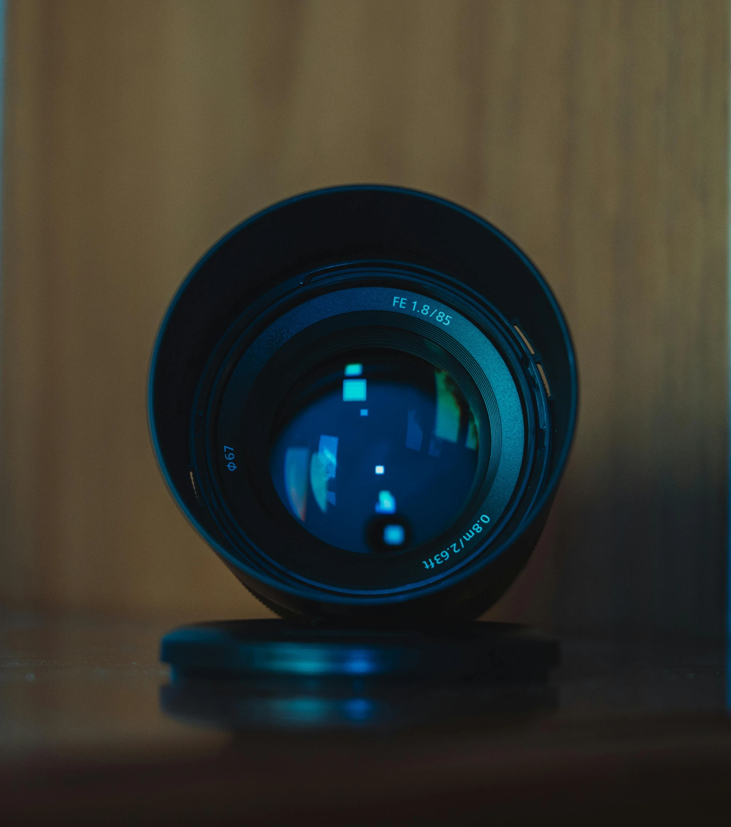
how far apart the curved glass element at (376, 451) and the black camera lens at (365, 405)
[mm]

10

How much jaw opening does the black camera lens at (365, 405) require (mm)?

87

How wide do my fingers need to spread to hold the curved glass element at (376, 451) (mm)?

43

